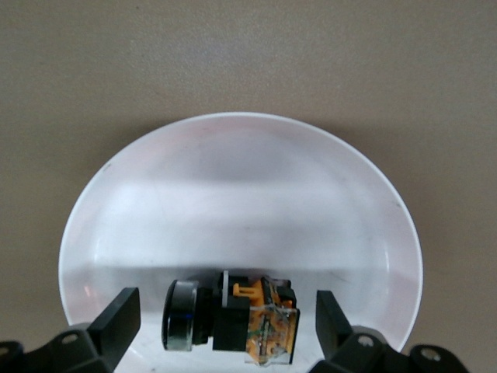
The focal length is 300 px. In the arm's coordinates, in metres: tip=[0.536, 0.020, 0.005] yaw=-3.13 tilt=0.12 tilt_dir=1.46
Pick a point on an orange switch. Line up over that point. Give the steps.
Orange switch: at (234, 322)
Going straight down, the gripper lands at: (230, 297)
Gap right in the picture ≈ 0.003 m
Gap up in the picture ≈ -0.002 m
Picture right, in the arm's axes = (cos(yaw), sin(yaw)) = (cos(-3.13), sin(-3.13)) = (-1.000, -0.012)
Picture up, in the arm's axes = (-sin(yaw), cos(yaw)) = (0.012, -1.000)
Move = gap right · picture right + gap up · picture up = 0.003 · (-1.000, -0.012) + (-0.002) · (0.012, -1.000) = (-0.003, 0.002) m
Target = tip + move = (0.536, 0.020) + (-0.003, 0.002) = (0.533, 0.022) m
Length of the move = √((-0.003)² + 0.002²) = 0.004 m
Lined up already (within 0.02 m)? 0.004 < 0.02, so yes
